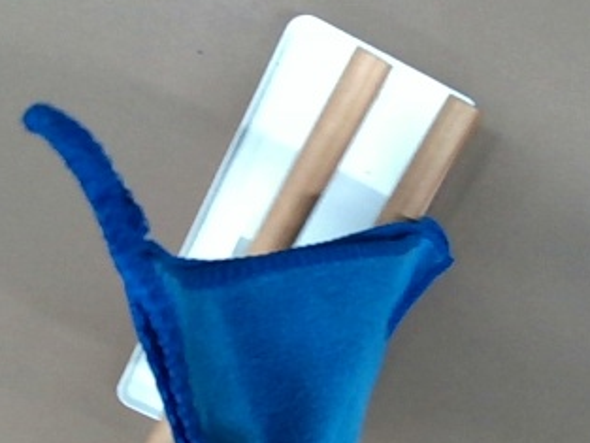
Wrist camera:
(1) From the camera, how far is the blue cloth near (283, 366) (cm)?
Solution: 17.2 cm
(2) Tell me how far it is between the rods near (321, 149) and pixel (87, 121). (Unit: cm)
Solution: 18.3 cm
(3) distance from camera to the rods near (321, 149) (cm)?
Solution: 25.6 cm
(4) What is the true 3D distance from the blue cloth near (283, 366) to pixel (232, 411) (cm)?
Solution: 2.1 cm
